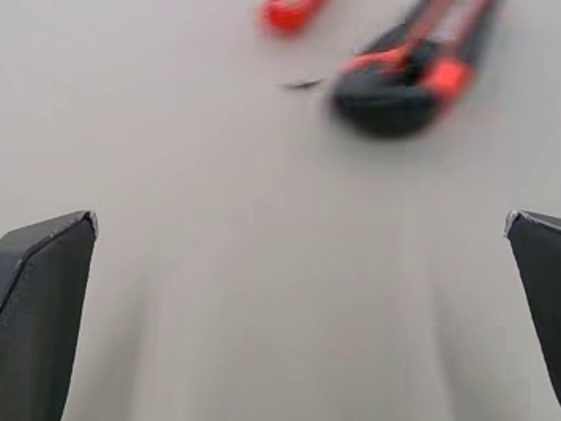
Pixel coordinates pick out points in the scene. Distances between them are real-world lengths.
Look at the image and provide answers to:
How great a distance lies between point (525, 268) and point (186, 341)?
0.078 metres

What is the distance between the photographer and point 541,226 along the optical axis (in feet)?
0.313

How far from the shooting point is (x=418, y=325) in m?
0.153

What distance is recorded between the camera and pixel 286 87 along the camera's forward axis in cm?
22.7

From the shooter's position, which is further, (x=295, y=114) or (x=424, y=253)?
(x=295, y=114)

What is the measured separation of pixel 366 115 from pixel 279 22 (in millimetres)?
69

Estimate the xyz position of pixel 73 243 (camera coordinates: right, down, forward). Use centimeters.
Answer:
(-3.1, 0.5, 9.2)

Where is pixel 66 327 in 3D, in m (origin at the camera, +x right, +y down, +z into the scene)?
(-0.031, 0.017, 0.088)

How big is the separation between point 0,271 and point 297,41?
19.7cm

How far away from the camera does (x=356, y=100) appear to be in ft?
0.644

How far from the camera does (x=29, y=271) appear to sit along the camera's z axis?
0.073 m

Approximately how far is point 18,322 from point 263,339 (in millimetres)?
84

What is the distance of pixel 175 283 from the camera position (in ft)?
0.512

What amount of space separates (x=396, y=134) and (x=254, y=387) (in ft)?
0.344

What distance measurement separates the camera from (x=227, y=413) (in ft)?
0.434

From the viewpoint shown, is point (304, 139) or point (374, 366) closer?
point (374, 366)

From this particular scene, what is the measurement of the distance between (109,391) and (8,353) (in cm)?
7.2

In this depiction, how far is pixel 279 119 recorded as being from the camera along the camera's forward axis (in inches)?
8.36

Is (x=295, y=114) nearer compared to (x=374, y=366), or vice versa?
(x=374, y=366)

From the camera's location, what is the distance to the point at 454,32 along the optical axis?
8.98 inches

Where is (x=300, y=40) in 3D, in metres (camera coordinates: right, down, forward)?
(0.008, -0.069, 0.250)
